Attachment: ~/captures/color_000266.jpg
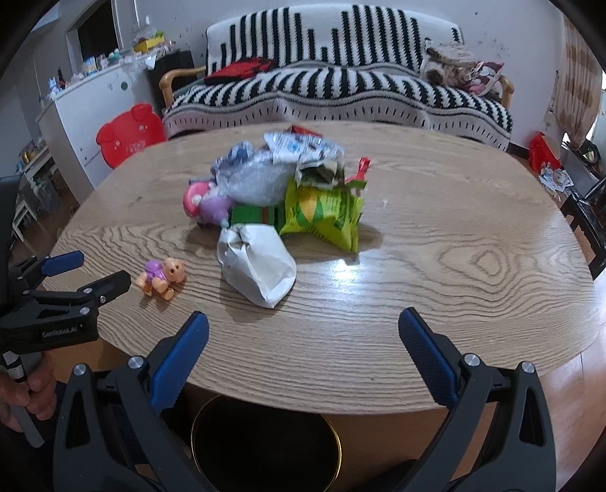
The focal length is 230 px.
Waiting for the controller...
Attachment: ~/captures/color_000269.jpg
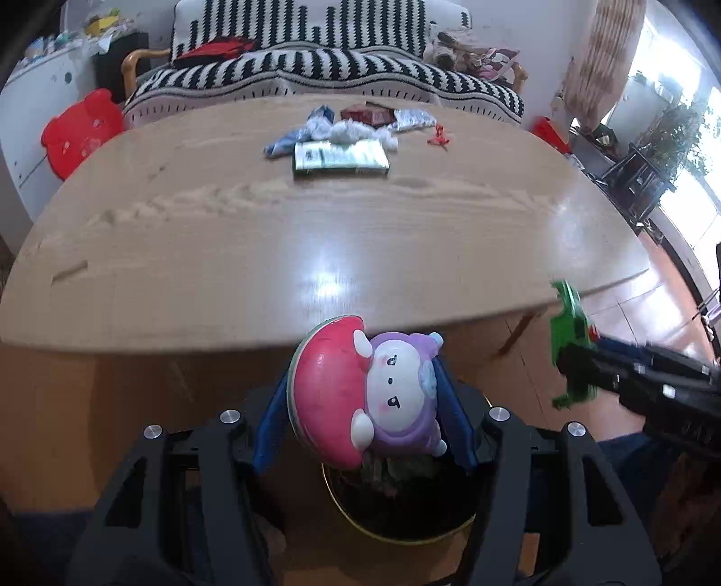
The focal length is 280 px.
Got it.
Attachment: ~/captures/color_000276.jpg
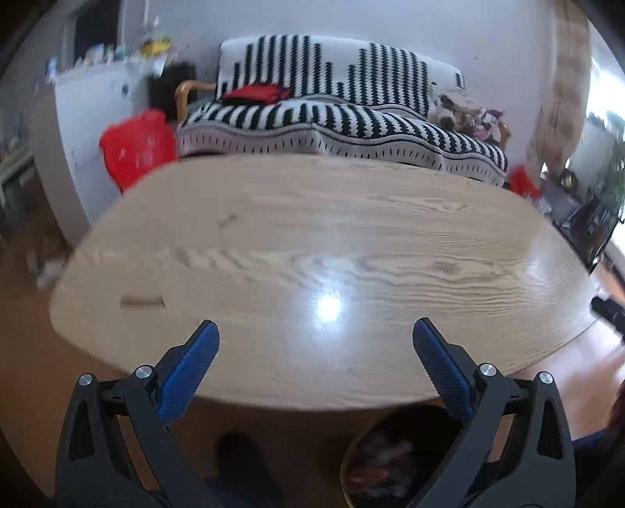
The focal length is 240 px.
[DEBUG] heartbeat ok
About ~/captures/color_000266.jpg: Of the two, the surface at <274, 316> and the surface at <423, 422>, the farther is the surface at <423, 422>.
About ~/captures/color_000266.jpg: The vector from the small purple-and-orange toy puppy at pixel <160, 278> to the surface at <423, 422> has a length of sixty-six centimetres.
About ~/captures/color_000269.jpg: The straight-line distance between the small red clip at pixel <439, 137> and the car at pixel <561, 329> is thirty-eight centimetres.
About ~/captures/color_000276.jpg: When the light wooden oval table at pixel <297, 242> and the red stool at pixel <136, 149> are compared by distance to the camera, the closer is the light wooden oval table.
